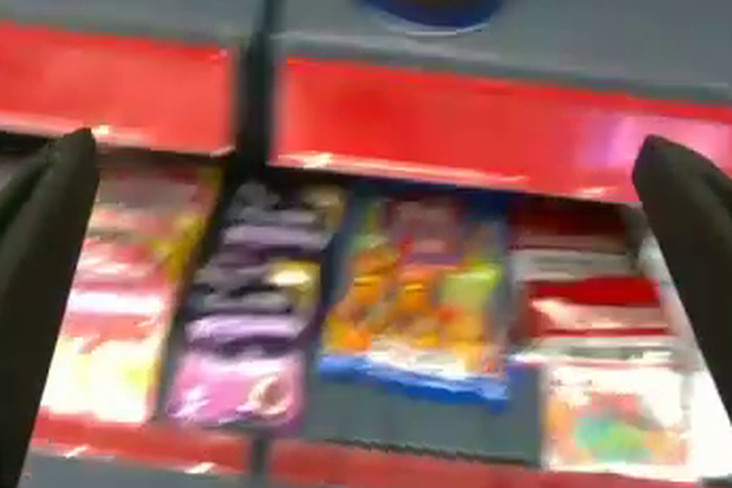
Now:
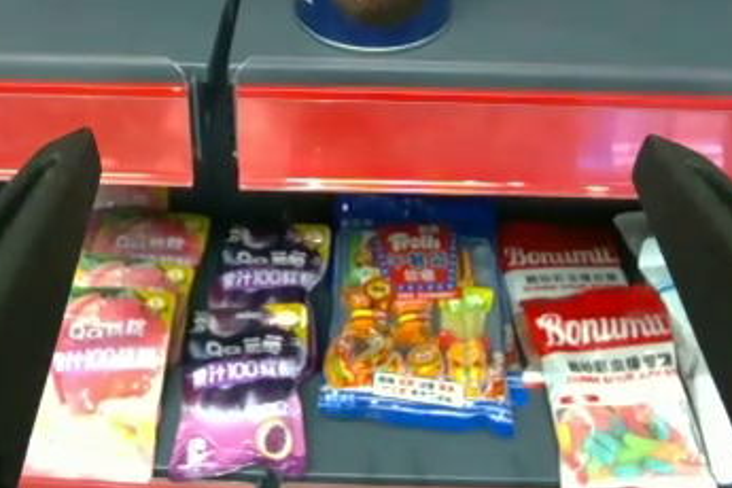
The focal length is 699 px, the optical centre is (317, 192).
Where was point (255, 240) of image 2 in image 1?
[267, 197]
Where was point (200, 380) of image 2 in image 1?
[200, 332]
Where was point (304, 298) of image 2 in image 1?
[309, 258]
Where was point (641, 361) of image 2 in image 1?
[636, 352]
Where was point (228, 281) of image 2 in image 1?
[236, 235]
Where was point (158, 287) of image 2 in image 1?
[166, 235]
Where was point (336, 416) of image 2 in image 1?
[331, 377]
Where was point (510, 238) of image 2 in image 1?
[520, 218]
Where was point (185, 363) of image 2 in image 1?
[187, 313]
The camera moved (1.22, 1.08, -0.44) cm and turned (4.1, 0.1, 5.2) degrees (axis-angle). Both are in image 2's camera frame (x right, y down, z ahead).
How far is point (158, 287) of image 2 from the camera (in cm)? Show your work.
Same point in image 1: (166, 235)
Lens distortion: small
With the camera's turn undone = (166, 235) rotated by (-4.1, -0.1, -5.2) degrees = (170, 299)
Parallax in x = 170 - 158 = 12 px
Pixels from centre = 170 - 317 = -147 px
Depth = (focal length × move right - pixels from centre × move ahead) / parallax = (699 × 1.22 - (-147) × (-0.44)) / 12 = (852.78 - 64.68) / 12 = 788.1 / 12 = 65.7 cm
